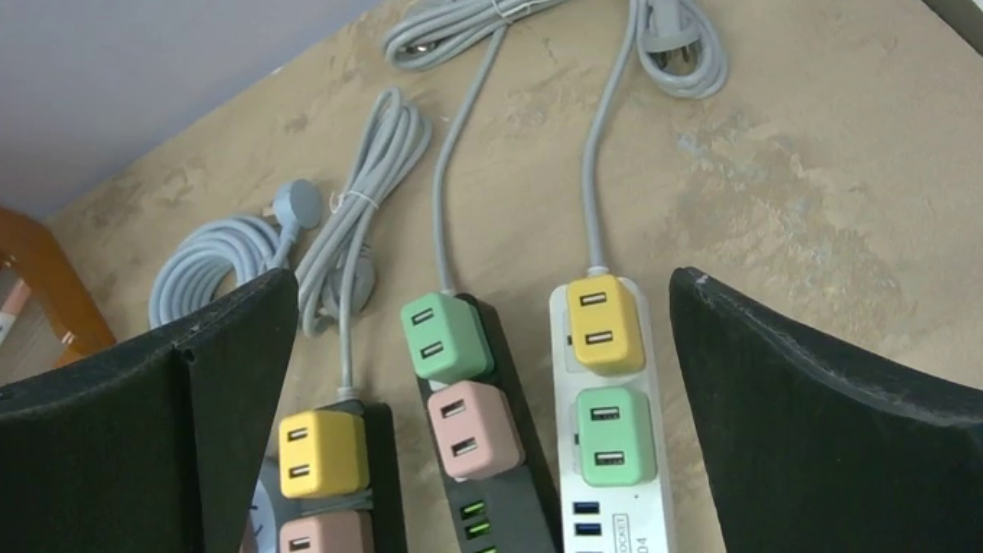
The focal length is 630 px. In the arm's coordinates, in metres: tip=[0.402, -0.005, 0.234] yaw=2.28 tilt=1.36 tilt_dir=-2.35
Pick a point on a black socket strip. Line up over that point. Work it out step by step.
Black socket strip: pixel (505, 506)
Going straight down, the gripper lands at: (614, 385)
Offset right in the image ≈ -0.070 m
Offset up in the image ≈ -0.046 m
Image right, in the arm's axes = (cos(yaw), sin(yaw)) = (cos(2.28), sin(2.28)) = (-0.651, 0.759)
Image up, in the arm's axes = (-sin(yaw), cos(yaw)) = (-0.759, -0.651)
Move = offset right * image right + offset up * image up = -0.070 * (-0.651, 0.759) + (-0.046) * (-0.759, -0.651) = (0.080, -0.023) m
New position = tip + move = (0.402, -0.005) + (0.080, -0.023) = (0.482, -0.028) m
Distance to move = sqrt(0.080^2 + (-0.023)^2) = 0.083 m
Already lined up (within 0.02 m)? 0.083 >= 0.02, so no
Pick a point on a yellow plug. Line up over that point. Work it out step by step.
Yellow plug: pixel (322, 445)
Going straight down, the gripper lands at: (614, 385)
Offset right in the image ≈ -0.151 m
Offset up in the image ≈ -0.018 m
Image right, in the arm's axes = (cos(yaw), sin(yaw)) = (cos(2.28), sin(2.28)) = (-0.651, 0.759)
Image up, in the arm's axes = (-sin(yaw), cos(yaw)) = (-0.759, -0.651)
Move = offset right * image right + offset up * image up = -0.151 * (-0.651, 0.759) + (-0.018) * (-0.759, -0.651) = (0.112, -0.103) m
New position = tip + move = (0.402, -0.005) + (0.112, -0.103) = (0.514, -0.108) m
Distance to move = sqrt(0.112^2 + (-0.103)^2) = 0.152 m
Already lined up (within 0.02 m)? 0.152 >= 0.02, so no
